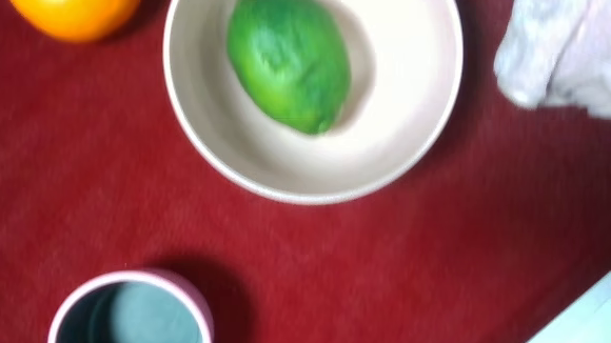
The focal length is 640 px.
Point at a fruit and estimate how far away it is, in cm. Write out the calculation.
Position in the image: (287, 59)
Edges: (228, 29), (350, 83)
Size in the image = sqrt((350 - 228)^2 + (83 - 29)^2) = 133 px
Real size ≈ 7.2 cm
Distance = focal length * real size / size in the image = 640 * 7.2 / 133 = 34.6 cm
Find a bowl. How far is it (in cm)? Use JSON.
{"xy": [400, 123], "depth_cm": 37.0}
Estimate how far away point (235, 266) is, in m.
0.402
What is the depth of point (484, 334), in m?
0.404
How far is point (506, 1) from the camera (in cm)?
38.8
